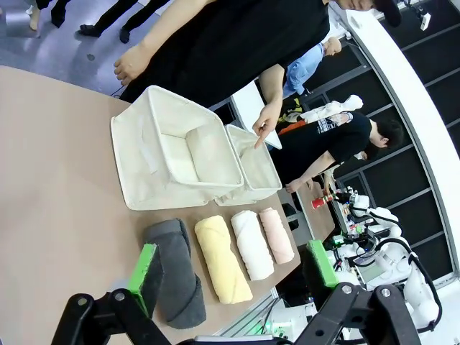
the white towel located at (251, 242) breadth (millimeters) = 81
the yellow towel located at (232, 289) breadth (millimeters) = 68
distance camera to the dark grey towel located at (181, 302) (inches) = 16.4
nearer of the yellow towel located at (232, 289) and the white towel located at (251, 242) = yellow towel
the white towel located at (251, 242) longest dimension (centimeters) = 21.0
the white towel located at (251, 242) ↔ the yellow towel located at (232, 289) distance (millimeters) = 197
